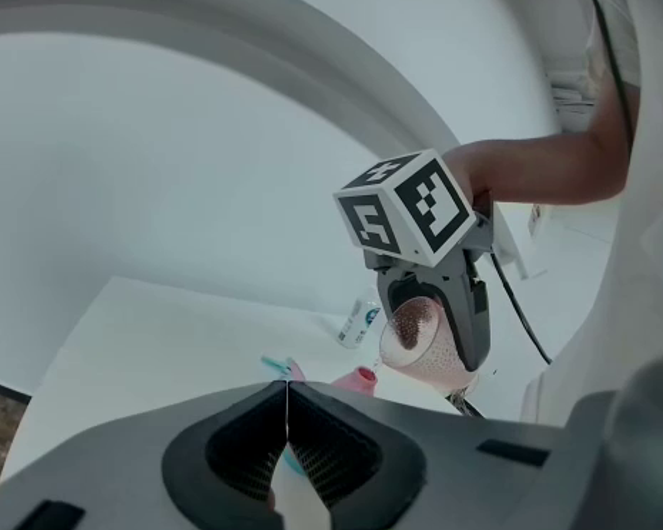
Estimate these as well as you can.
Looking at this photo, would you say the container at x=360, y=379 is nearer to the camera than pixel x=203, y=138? yes
